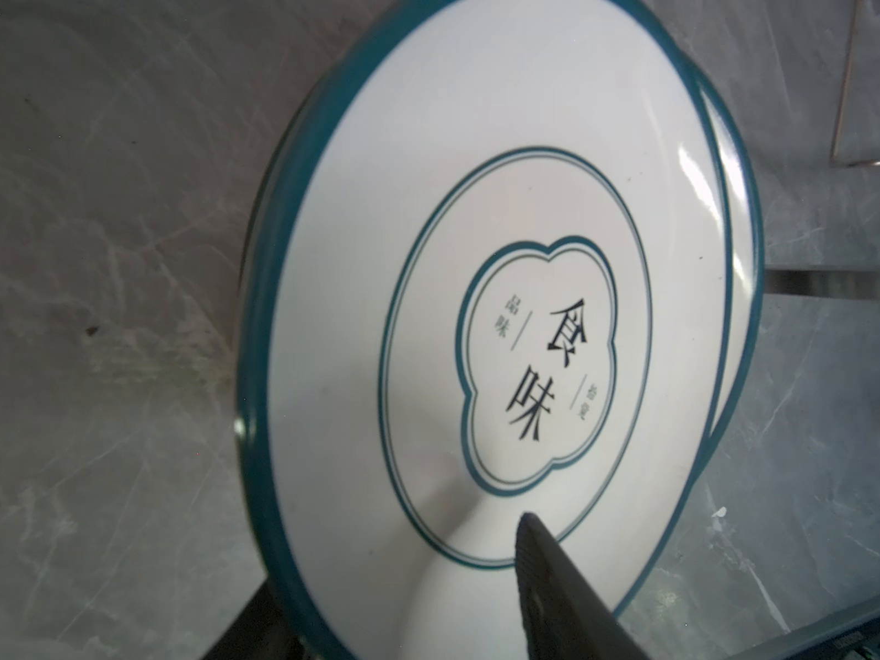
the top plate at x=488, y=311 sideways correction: 17 millimetres to the right
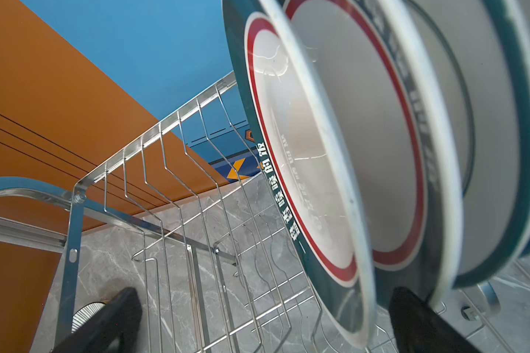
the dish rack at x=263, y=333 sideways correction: 12 millimetres to the left
